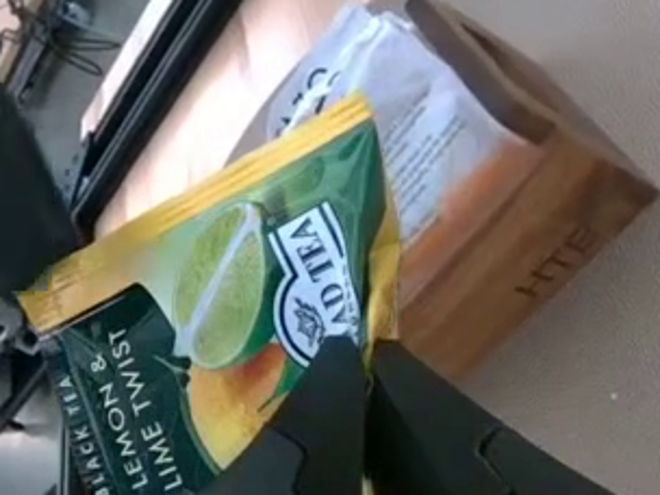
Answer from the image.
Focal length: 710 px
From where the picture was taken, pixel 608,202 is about 8in away.
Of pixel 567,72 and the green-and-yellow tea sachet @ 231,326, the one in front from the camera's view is the green-and-yellow tea sachet @ 231,326.
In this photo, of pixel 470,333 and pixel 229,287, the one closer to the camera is pixel 229,287.
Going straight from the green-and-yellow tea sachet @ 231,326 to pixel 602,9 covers 8in.
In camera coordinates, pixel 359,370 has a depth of 4in.
